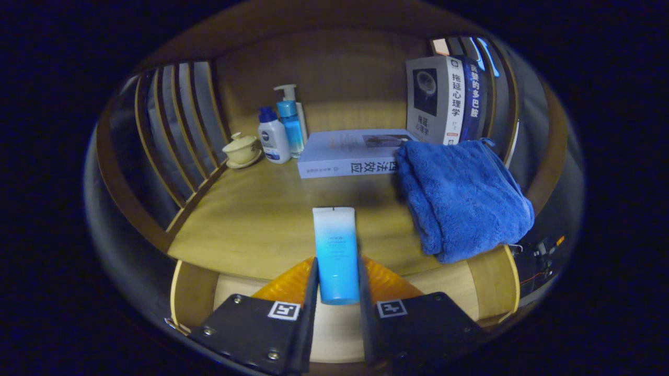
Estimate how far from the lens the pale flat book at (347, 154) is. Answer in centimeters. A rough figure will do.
Its depth is about 28 centimeters.
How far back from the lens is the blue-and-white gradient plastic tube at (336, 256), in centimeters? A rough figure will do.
It's 13 centimeters away.
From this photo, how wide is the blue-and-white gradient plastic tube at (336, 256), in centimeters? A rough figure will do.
Around 3 centimeters, I'd say.
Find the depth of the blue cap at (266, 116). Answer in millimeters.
Estimated at 271 millimeters.
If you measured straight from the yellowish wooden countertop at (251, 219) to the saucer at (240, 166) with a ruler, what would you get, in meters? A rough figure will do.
About 0.19 meters apart.
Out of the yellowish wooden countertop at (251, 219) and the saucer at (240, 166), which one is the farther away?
The saucer is more distant.
